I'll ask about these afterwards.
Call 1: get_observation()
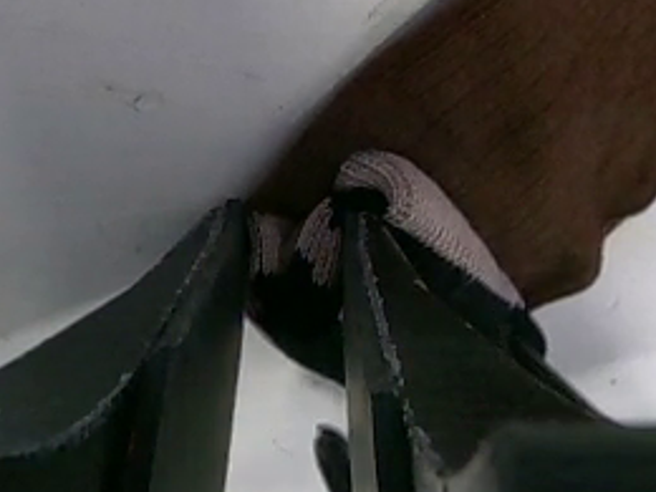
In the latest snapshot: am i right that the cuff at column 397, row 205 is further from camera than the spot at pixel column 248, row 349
no

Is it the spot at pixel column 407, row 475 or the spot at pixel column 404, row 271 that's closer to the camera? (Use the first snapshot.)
the spot at pixel column 407, row 475

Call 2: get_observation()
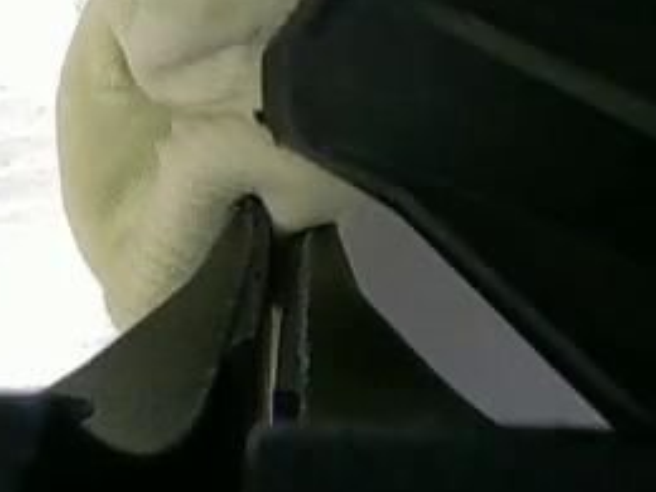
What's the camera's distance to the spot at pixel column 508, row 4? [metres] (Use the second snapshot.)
0.089 meters

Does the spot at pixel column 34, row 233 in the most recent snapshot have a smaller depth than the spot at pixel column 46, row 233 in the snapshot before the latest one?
no

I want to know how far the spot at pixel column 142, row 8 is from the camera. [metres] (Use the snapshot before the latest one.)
0.118 meters

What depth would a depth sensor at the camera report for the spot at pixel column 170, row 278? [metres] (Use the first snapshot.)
0.112 meters

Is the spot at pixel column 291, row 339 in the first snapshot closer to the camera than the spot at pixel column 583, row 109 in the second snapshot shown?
no

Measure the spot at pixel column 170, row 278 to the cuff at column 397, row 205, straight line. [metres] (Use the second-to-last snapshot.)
0.051 meters

